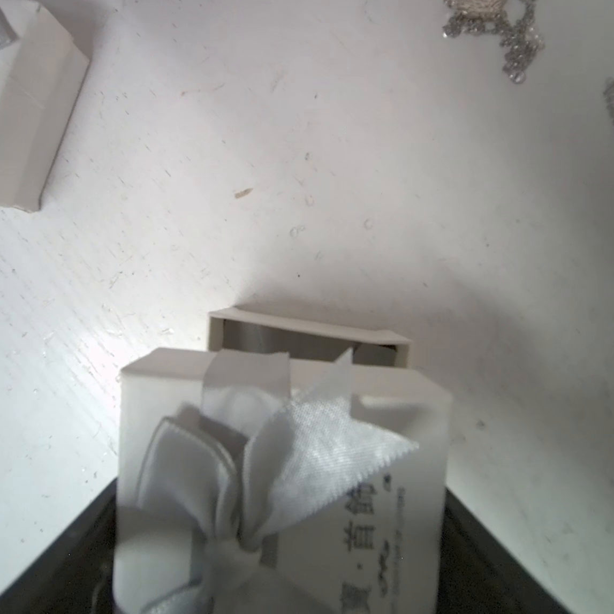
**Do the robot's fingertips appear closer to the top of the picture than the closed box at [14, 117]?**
nope

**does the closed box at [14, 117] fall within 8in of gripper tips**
yep

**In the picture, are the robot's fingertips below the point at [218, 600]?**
nope

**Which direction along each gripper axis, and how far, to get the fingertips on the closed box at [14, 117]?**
4.1in left, 3.2in up and 3.6in forward

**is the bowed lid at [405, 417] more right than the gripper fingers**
yep

